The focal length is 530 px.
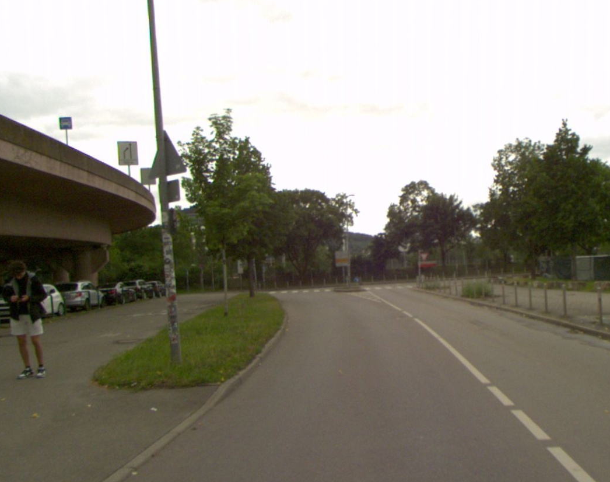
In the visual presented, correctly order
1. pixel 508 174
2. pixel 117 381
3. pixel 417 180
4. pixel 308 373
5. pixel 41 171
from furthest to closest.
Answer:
pixel 417 180 → pixel 508 174 → pixel 41 171 → pixel 308 373 → pixel 117 381

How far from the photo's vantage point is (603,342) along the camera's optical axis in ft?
33.0

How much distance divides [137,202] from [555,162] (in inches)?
1071

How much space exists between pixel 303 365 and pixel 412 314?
975cm

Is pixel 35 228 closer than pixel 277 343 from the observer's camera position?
No

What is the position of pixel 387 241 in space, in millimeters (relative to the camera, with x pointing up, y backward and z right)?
(-195, -70890, 11664)

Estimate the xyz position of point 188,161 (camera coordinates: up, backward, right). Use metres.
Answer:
(2.36, -17.28, -3.39)

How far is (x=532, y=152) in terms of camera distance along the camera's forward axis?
37515mm

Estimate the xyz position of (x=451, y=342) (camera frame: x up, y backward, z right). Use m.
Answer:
(-2.35, -11.86, 3.48)

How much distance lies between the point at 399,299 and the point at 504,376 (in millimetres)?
20967

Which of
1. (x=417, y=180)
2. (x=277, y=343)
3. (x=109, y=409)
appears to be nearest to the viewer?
(x=109, y=409)

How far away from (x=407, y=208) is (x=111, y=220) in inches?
1571

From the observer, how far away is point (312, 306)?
89.2ft

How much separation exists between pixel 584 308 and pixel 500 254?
62691 millimetres

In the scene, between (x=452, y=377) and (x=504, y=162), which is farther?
(x=504, y=162)

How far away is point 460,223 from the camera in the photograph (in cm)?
7211

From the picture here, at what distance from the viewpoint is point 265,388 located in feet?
27.2

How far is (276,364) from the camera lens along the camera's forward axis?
10467 mm

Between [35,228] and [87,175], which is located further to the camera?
[35,228]

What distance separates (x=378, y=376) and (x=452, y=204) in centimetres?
6391

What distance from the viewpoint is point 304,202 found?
7732cm

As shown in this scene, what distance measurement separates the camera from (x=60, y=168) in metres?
25.1

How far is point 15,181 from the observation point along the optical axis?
2530cm
